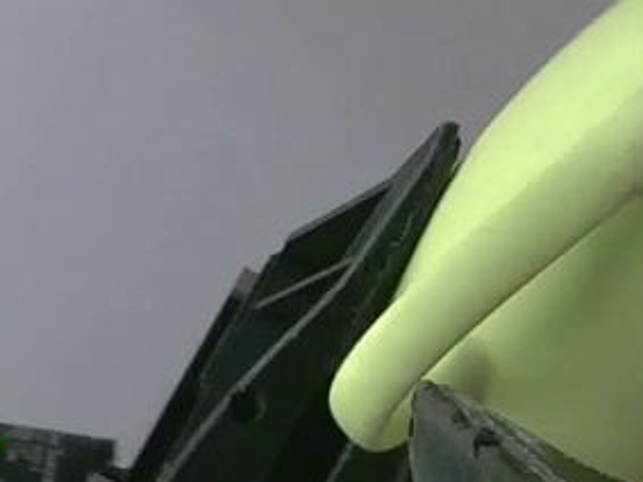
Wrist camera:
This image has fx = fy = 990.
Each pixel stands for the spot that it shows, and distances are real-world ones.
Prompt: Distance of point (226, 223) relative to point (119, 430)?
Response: 168 mm

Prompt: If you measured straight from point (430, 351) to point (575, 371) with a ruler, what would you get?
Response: 31 mm

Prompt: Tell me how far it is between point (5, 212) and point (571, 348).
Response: 510 mm

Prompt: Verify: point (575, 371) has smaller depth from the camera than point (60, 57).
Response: Yes

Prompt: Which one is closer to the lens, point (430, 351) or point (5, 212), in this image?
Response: Point (430, 351)

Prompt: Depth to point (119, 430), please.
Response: 687 mm

